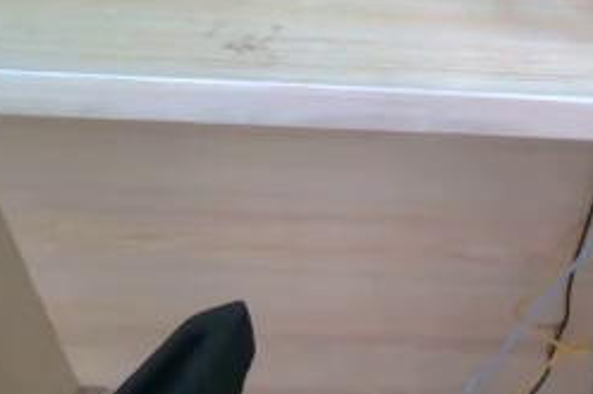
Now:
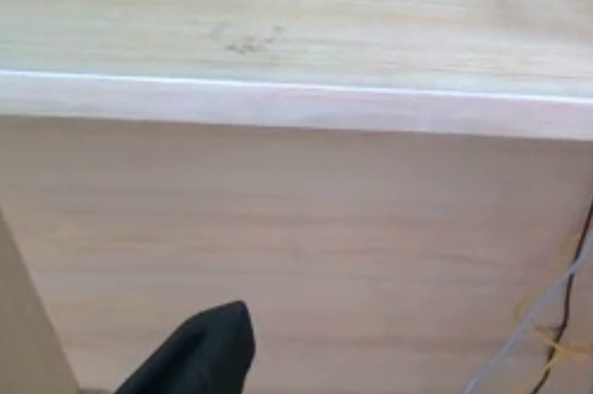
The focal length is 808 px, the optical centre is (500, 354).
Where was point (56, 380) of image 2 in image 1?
[56, 379]
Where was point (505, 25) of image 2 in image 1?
[507, 23]
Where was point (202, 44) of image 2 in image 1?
[200, 43]
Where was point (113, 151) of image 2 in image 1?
[112, 149]
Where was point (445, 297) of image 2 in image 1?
[446, 295]
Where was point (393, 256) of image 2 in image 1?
[393, 254]
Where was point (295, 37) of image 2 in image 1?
[294, 35]
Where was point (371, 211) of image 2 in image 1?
[372, 209]
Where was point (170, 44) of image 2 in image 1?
[169, 43]
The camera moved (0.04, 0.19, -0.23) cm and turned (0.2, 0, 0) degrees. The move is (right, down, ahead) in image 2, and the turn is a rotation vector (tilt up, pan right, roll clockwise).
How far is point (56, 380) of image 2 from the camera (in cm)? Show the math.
Same point in image 1: (56, 379)
Lens distortion: small
Without the rotation = (56, 379) rotated by (-0.2, 0, 0) degrees = (56, 382)
Parallax in y = 382 - 380 = 2 px, too small to triangulate
Depth ~ 107.6 cm
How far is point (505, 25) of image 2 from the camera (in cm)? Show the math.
Same point in image 1: (507, 23)
Lens distortion: small
Without the rotation = (507, 23) rotated by (-0.2, 0, 0) degrees = (507, 26)
Parallax in x = 507 - 505 = 2 px, too small to triangulate
Depth ~ 36.1 cm
